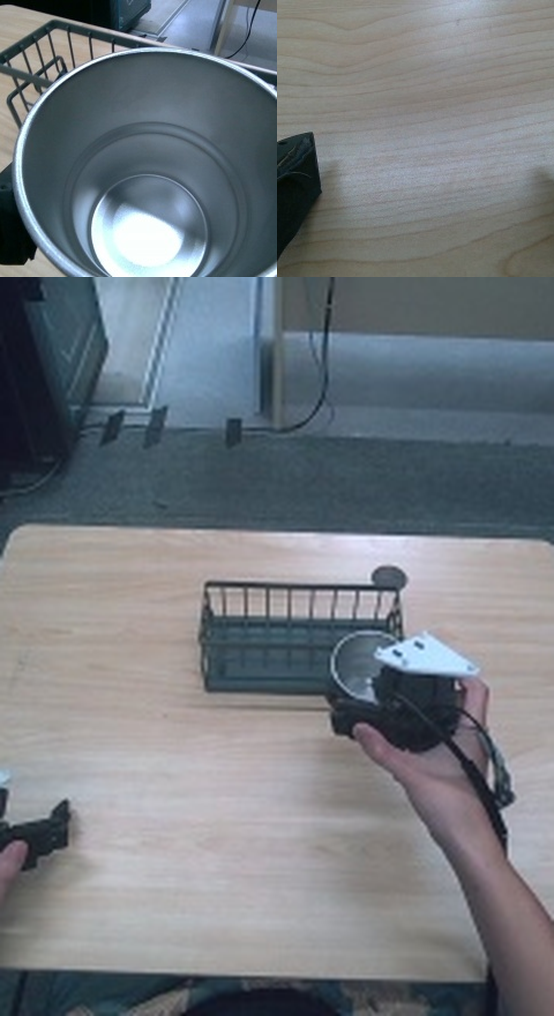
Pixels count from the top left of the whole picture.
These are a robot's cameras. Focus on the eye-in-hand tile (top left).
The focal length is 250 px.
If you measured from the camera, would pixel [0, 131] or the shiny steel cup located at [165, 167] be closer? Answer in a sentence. Of pixel [0, 131] and the shiny steel cup located at [165, 167], the one in front from the camera's view is the shiny steel cup located at [165, 167].
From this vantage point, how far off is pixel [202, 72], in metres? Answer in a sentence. Seen from the camera, pixel [202, 72] lies at a depth of 0.076 m.
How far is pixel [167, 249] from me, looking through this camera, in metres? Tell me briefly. Looking through the camera, pixel [167, 249] is about 0.097 m away.
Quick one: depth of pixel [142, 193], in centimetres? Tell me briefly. The z-distance from the camera to pixel [142, 193] is 10.5 cm.
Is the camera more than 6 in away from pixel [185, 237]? No.
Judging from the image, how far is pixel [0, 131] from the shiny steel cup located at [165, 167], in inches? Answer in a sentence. In the real scene, pixel [0, 131] and the shiny steel cup located at [165, 167] are separated by 10.3 in, point to point.
